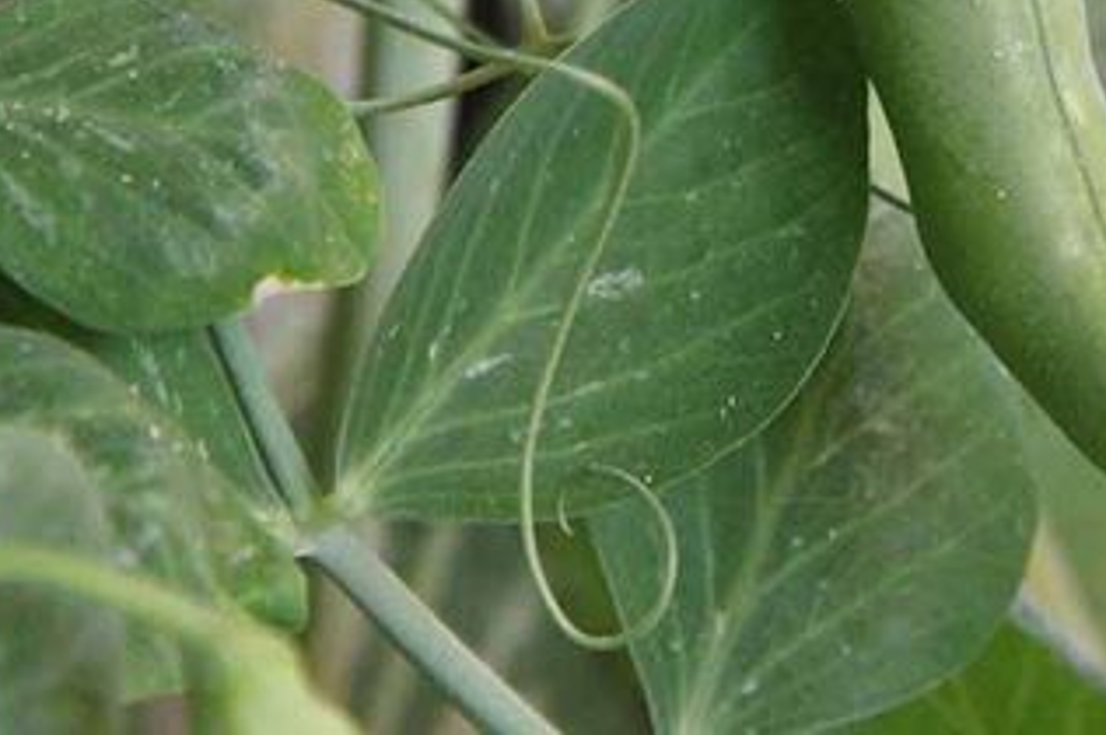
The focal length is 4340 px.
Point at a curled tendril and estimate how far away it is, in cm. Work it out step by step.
Position in the image: (561, 334)
Edges: (554, 621), (603, 75)
Size in pixels = sqrt((603 - 554)**2 + (621 - 75)**2) = 548 px
Physical size ~ 3.1 cm
Depth = focal length * physical size / size in pixels = 4340 * 3.1 / 548 = 24.6 cm
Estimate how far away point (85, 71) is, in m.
0.240
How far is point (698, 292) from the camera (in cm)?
24.9
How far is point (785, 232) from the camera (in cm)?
25.0
